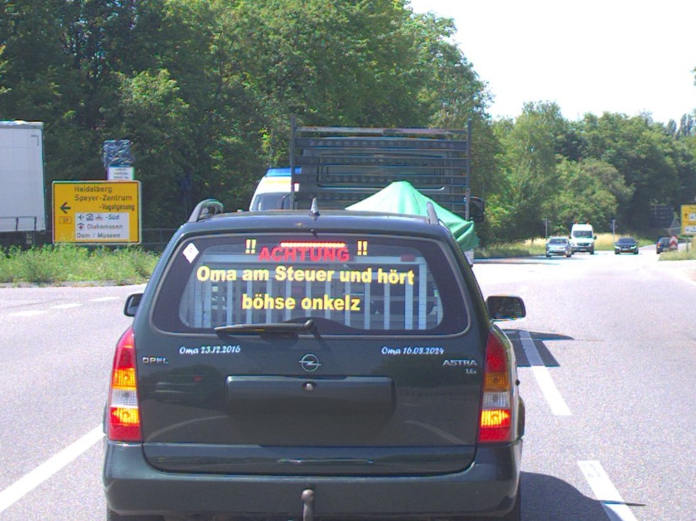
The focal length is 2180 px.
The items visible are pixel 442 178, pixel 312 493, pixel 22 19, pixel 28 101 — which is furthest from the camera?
pixel 22 19

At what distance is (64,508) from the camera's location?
1061 centimetres

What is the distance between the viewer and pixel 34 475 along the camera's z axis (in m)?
11.8

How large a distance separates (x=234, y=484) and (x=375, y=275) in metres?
1.36

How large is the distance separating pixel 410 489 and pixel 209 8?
2877 inches

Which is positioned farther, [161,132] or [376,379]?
[161,132]

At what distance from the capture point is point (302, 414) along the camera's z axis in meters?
7.89

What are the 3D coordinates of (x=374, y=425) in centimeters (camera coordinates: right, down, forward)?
(10, 60, 799)

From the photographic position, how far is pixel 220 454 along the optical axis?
26.2 feet

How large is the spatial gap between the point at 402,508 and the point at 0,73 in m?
61.1

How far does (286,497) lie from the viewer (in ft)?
25.9

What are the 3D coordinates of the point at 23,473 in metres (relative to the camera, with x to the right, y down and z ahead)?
(-1.76, 1.15, 11.92)

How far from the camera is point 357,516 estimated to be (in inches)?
313

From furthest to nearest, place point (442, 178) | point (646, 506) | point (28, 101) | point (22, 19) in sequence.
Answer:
point (22, 19), point (28, 101), point (442, 178), point (646, 506)

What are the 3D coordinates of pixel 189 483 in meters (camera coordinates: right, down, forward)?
(-0.58, 0.81, 7.99)

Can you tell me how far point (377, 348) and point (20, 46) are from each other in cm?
6226

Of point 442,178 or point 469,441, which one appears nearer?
point 469,441

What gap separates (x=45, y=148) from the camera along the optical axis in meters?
57.4

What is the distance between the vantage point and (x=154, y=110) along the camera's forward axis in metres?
77.4

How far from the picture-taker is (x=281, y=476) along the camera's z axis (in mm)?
7982

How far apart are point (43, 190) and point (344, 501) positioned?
164ft

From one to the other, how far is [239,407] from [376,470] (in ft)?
1.81

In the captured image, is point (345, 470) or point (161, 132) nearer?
point (345, 470)
